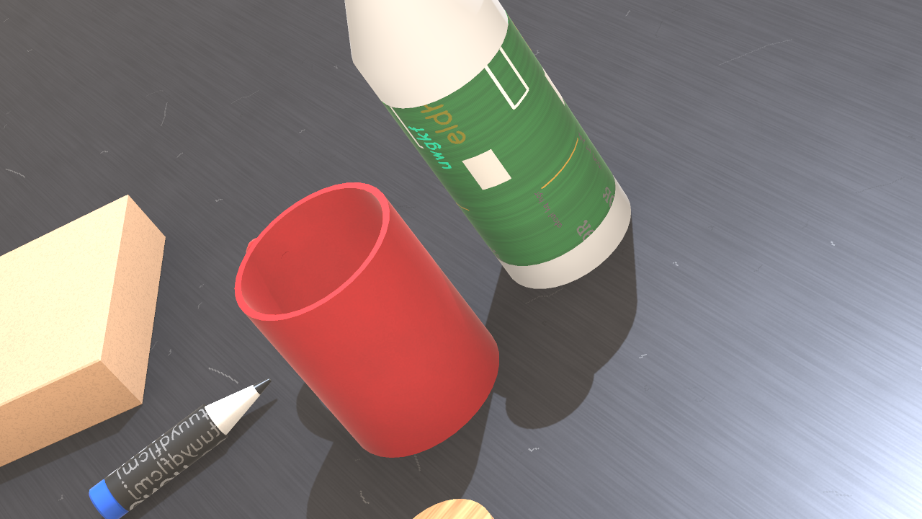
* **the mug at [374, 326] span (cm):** 11.4
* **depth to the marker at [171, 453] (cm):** 83.8
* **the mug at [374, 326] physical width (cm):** 7.0
